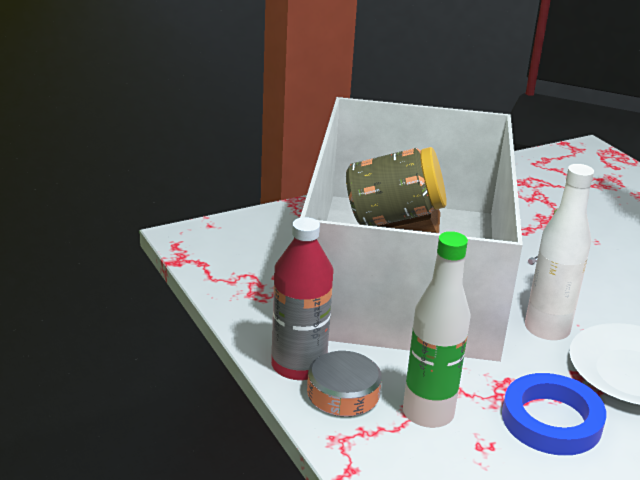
> Which is nearer in depth, the can at (344, 383) or the spot at (580, 153)?
The can at (344, 383)
> Could you tell me how far apart the can at (344, 383) and the bottle at (561, 260) really are? Give it in m.
0.31 meters
> Is the spot at (174, 411) set back farther from the camera than the spot at (453, 197)? Write 1 for yes and 0 for no.
1
> What's the range from the camera to the bottle at (561, 260)? Give it in m.
1.19 meters
> Distance of the spot at (453, 197) relative to the spot at (201, 272)? Give it in m.
0.43 meters
> Tell me the distance from the viewpoint to the spot at (528, 224). Give it in m.
1.51 meters
